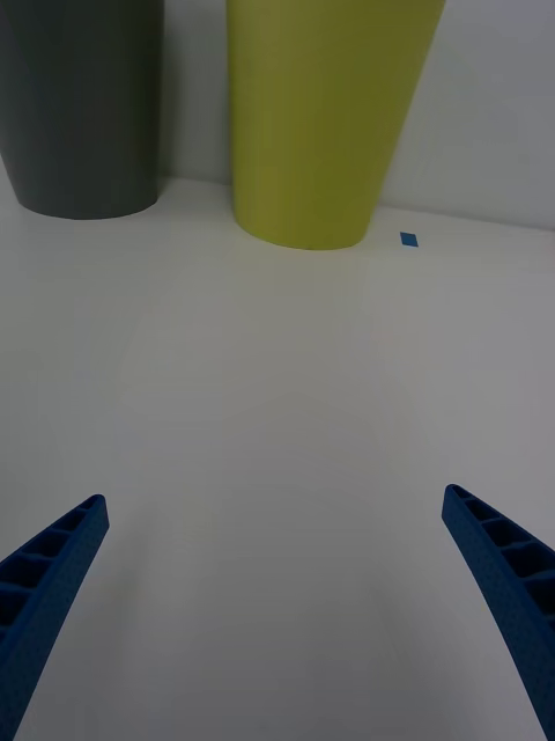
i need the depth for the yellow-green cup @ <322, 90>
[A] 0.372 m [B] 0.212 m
[A]
